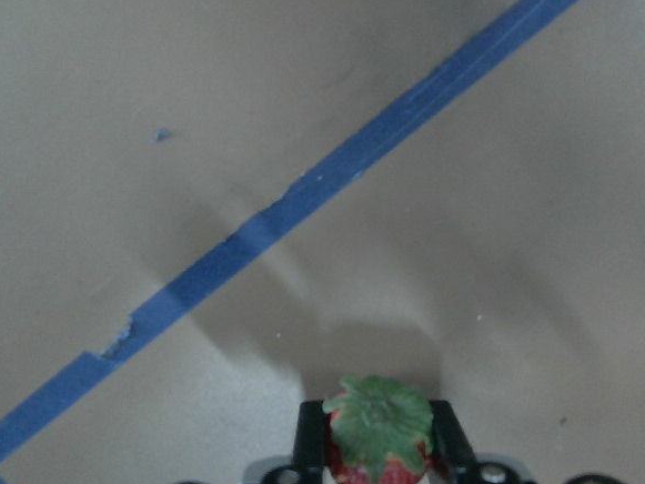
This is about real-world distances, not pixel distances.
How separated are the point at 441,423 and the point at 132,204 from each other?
102 millimetres

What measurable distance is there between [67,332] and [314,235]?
0.07 metres

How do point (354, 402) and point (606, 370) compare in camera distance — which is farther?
point (606, 370)

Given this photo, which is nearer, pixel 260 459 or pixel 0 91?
pixel 0 91

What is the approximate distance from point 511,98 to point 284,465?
0.11m

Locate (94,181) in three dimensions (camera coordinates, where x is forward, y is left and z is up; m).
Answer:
(0.139, 0.060, 0.016)

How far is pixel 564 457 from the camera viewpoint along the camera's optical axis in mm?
163

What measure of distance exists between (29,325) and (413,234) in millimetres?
111

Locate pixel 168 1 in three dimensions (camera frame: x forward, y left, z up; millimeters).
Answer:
(131, 39, 60)

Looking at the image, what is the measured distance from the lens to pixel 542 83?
0.14m

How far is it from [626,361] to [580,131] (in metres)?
0.07

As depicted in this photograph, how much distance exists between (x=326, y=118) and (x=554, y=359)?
0.10m

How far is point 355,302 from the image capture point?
0.489ft

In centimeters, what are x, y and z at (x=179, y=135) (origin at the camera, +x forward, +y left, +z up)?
(13.7, 3.8, 2.8)

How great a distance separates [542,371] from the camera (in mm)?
156

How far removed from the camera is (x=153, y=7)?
5.16 inches

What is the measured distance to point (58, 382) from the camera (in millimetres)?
149

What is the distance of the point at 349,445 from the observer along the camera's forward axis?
0.13 metres

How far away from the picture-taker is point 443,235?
5.77 inches

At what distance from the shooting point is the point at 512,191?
14.5 cm

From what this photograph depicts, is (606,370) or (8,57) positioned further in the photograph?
(606,370)
